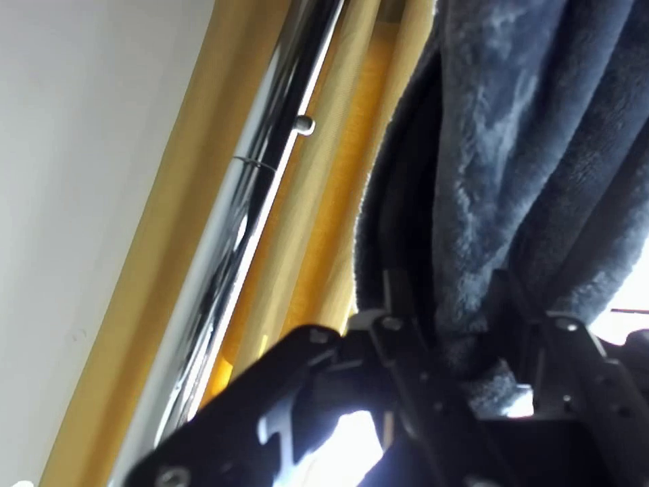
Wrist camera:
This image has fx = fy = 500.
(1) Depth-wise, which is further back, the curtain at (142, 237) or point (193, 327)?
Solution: the curtain at (142, 237)
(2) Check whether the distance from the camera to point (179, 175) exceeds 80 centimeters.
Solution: yes
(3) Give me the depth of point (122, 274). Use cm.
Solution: 102 centimeters
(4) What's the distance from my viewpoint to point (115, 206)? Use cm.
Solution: 122 centimeters
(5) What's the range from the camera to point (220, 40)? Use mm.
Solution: 1088 millimeters
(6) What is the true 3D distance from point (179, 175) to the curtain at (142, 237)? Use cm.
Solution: 15 centimeters
